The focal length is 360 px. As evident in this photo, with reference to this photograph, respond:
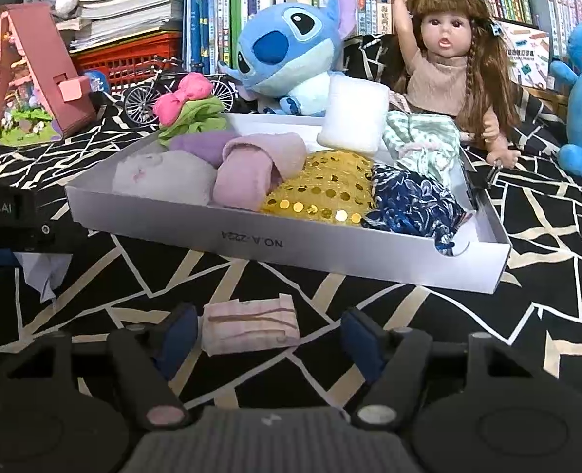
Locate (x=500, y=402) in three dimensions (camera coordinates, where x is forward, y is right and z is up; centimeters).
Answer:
(6.0, 4.3, -3.4)

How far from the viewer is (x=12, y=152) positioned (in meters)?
0.440

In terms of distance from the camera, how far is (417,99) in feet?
1.459

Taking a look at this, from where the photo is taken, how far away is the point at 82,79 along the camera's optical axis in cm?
47.3

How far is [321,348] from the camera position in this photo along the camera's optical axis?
0.539 feet

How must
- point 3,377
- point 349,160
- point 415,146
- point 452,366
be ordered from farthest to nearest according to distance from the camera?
point 415,146
point 349,160
point 452,366
point 3,377

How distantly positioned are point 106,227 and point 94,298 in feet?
0.242

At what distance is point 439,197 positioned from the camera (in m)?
0.227

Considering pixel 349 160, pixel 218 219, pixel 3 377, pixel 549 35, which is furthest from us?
pixel 549 35

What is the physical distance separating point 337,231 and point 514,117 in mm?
340

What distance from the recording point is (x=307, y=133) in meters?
0.400

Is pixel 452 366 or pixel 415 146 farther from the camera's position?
pixel 415 146

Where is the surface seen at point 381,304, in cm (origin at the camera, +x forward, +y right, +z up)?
(18.9, 4.8, -3.6)

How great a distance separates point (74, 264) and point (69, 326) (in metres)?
0.061

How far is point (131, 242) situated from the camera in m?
0.238

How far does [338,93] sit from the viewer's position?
0.861 feet

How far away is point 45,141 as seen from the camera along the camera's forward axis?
0.482 m

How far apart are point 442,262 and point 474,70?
336mm

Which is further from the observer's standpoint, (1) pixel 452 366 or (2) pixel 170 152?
(2) pixel 170 152

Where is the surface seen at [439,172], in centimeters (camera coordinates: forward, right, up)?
(26.8, 11.7, 5.0)

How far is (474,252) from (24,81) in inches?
25.72

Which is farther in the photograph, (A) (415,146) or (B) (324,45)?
(B) (324,45)

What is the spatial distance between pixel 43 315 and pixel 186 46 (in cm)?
51.3
